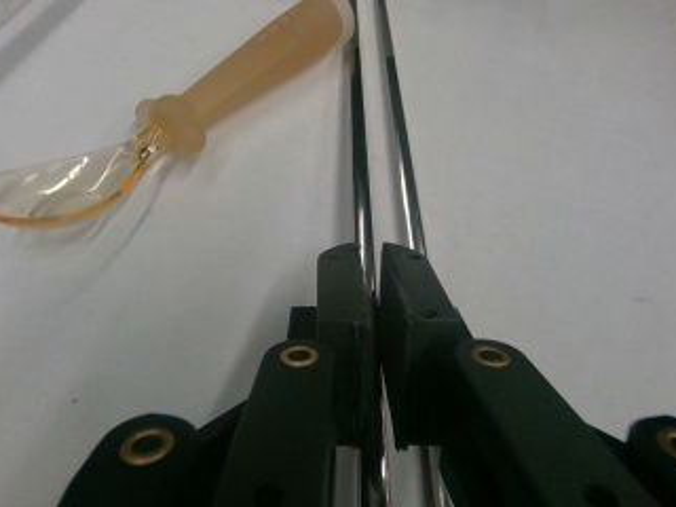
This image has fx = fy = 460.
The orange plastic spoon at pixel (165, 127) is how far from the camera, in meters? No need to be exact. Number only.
0.13
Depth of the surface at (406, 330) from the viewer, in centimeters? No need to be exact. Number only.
8
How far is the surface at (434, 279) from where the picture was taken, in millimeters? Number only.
88
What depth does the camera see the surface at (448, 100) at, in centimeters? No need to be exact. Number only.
16
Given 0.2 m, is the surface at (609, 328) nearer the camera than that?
yes
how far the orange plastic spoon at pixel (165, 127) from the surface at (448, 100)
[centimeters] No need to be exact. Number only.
10
